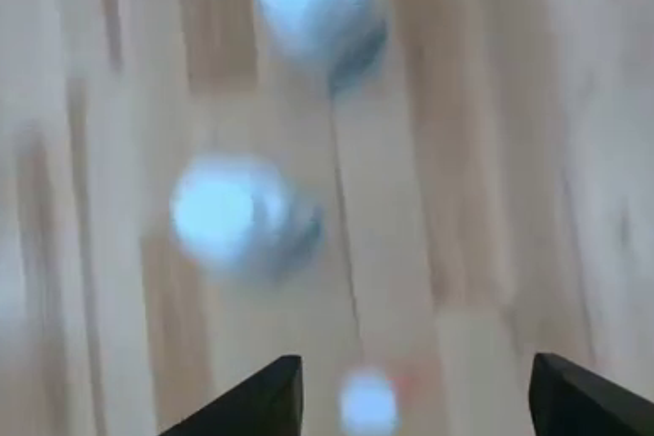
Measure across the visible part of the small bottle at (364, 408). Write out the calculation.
True span ~ 2.6 cm
Opposite edges: (340, 408), (397, 408)
Span in the image = 397 - 340 = 57 px
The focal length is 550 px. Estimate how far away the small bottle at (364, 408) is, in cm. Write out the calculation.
Distance from the camera = focal length * true span / span in the image = 550 * 2.6 / 57 = 25.1 cm
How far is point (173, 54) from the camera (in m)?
0.342
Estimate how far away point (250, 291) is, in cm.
32.7
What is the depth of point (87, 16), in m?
0.356
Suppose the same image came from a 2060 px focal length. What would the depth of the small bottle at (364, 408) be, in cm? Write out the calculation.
Distance from the camera = focal length * true span / span in the image = 2060 * 2.6 / 57 = 94.0 cm
